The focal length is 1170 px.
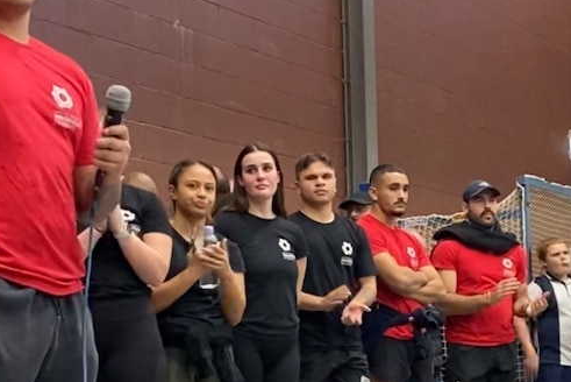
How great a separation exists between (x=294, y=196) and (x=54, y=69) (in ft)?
14.2

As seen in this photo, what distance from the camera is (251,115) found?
244 inches

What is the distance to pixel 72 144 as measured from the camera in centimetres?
213

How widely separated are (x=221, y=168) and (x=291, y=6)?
3.95ft

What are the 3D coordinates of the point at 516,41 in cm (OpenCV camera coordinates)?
(178, -115, 902)

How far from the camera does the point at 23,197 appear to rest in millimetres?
1969

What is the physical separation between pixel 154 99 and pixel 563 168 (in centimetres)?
501

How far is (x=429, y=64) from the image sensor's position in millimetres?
7821

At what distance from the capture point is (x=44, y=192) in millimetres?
2010

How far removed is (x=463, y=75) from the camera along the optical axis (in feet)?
27.1

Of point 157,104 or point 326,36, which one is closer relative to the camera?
point 157,104

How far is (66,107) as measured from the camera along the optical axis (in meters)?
2.10

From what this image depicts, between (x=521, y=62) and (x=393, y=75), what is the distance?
6.78ft

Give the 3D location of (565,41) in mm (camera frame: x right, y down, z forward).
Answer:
(2342, -1249, 9758)

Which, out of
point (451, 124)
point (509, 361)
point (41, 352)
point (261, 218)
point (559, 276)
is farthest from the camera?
point (451, 124)

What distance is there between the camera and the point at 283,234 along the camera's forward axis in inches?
170

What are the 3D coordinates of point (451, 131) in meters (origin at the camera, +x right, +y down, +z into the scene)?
(1.14, -0.41, 8.02)

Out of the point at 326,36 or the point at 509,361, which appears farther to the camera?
the point at 326,36

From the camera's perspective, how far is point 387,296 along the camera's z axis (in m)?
4.92

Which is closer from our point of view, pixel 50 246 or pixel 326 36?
pixel 50 246

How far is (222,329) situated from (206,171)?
0.54 meters

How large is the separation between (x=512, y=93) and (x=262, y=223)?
5007mm

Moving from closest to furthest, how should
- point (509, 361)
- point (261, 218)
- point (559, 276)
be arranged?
1. point (261, 218)
2. point (509, 361)
3. point (559, 276)
